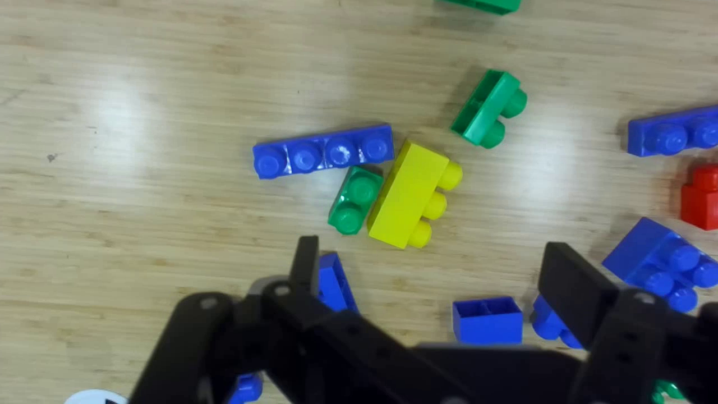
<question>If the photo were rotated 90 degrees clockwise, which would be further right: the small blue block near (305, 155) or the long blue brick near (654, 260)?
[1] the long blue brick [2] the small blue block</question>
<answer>[2]</answer>
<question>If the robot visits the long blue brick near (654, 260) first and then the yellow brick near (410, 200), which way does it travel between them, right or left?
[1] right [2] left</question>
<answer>[2]</answer>
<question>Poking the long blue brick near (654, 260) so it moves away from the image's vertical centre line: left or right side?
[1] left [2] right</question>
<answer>[1]</answer>
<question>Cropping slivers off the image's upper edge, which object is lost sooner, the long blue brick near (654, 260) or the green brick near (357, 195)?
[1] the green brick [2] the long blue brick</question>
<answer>[1]</answer>
